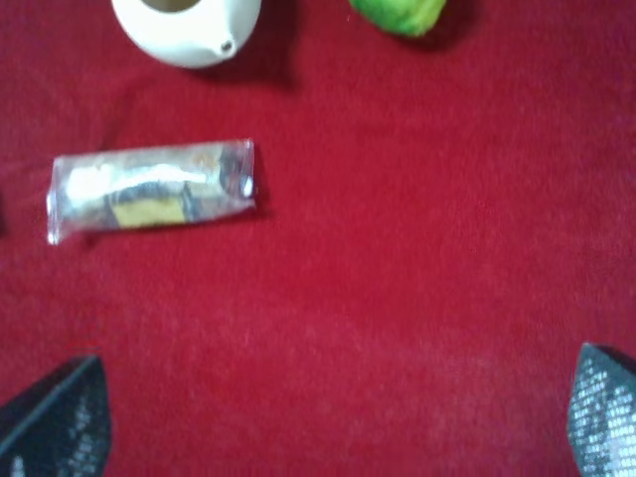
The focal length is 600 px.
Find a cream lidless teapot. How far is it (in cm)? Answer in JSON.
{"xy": [189, 34], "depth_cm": 34.4}
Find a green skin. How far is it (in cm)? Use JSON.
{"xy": [402, 17], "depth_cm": 35.0}
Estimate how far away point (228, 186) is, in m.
0.37
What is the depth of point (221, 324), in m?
0.40
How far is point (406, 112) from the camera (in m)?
0.39
